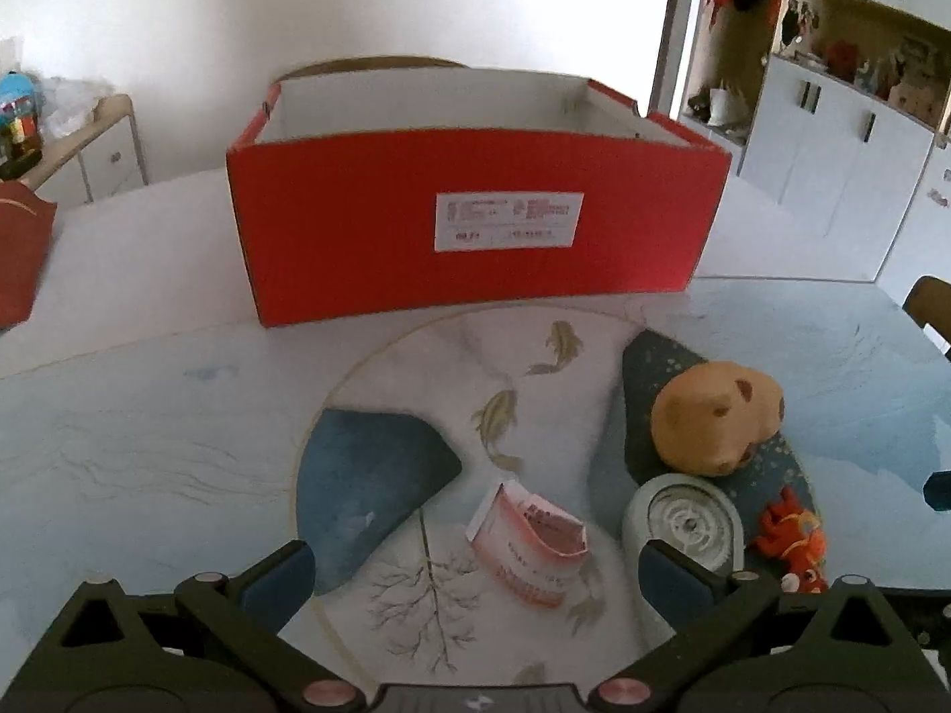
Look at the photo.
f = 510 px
**Find the true width of the pink-and-white packet at (530, 547). A rough figure will do.**
About 0.03 m

**How far does the tan plush animal at (718, 416) sit from the pale oval tape dispenser at (684, 525)? A rough figure will do.**
About 0.04 m

**Out of the pink-and-white packet at (530, 547) and the tan plush animal at (718, 416), which one is the farther away?**
The tan plush animal

**ok so the red open box at (475, 219) and the red dragon keychain at (792, 538), which one is further away from the camera in this shot**
The red open box

